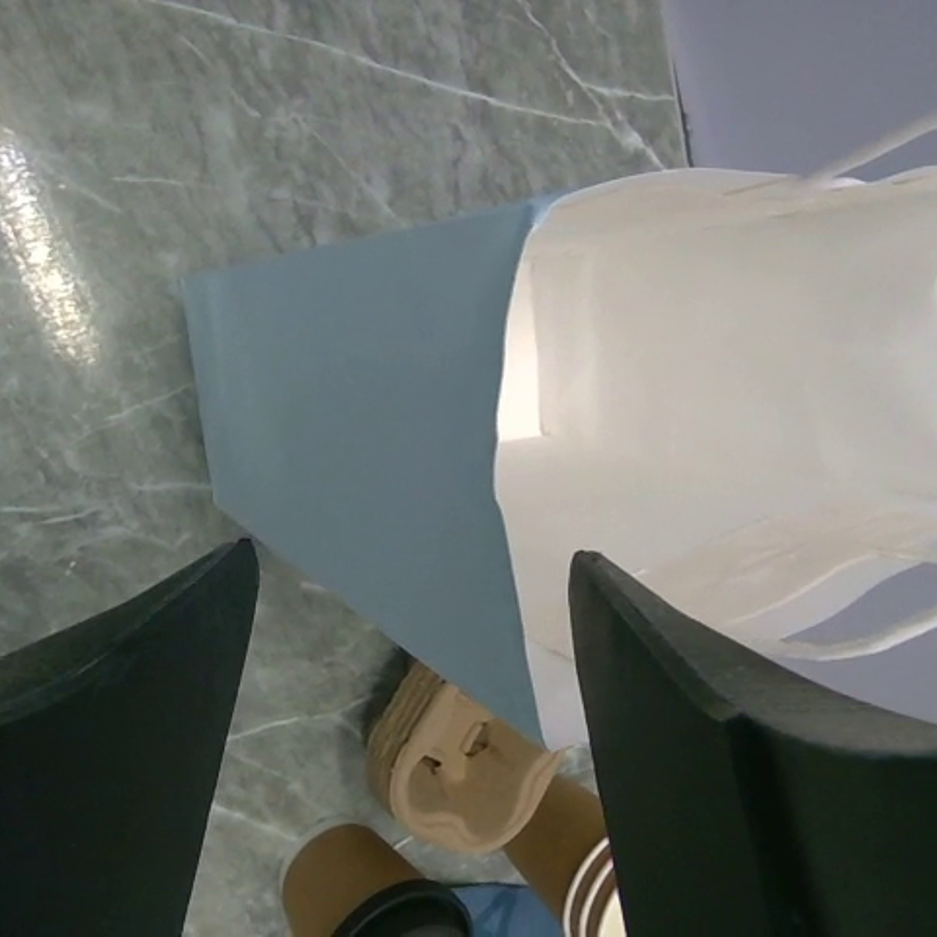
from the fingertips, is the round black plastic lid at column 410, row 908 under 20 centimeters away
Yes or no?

No

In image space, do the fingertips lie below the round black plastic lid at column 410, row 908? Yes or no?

No

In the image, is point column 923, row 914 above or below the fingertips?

Below

